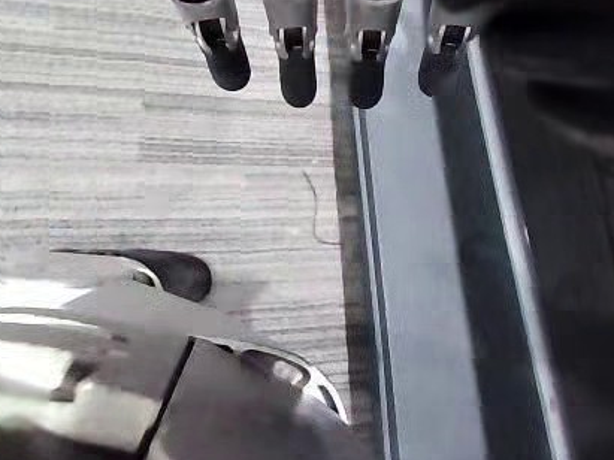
Pixel (460, 32) closer than 20 cm to the lens? Yes or no? Yes
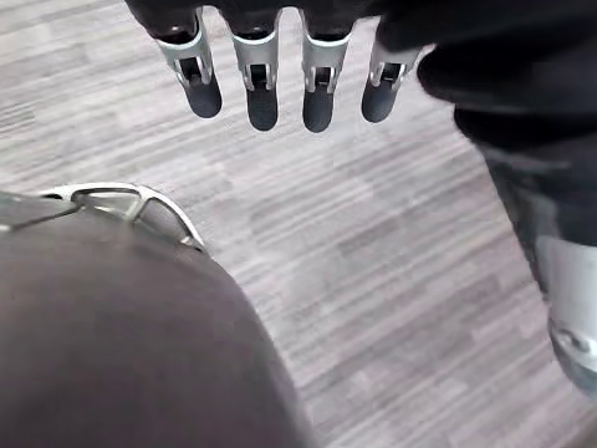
Pixel (522, 85) closer than 9 cm to the lens? Yes or no? Yes
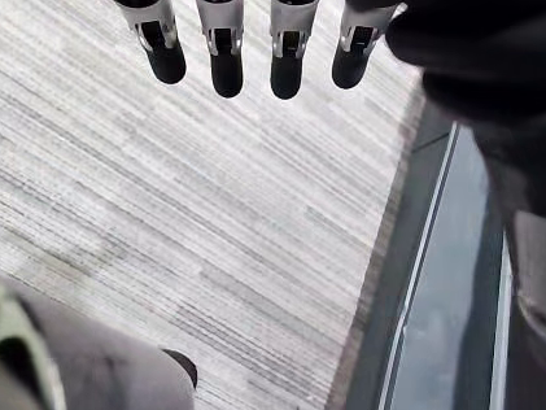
Pixel (392, 25) closer than 10 cm to the lens? Yes or no? Yes
